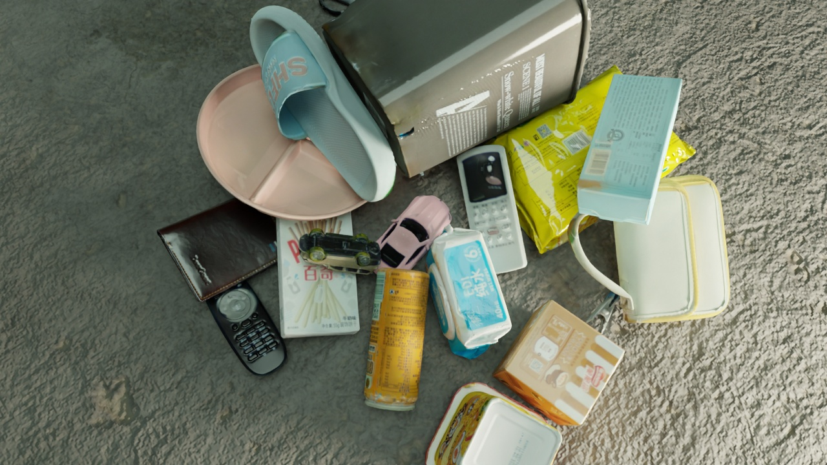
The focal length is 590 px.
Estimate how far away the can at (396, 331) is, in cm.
63.8
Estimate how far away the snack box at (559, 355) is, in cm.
64.3
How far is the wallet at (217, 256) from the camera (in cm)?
67.4
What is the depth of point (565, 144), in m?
0.697
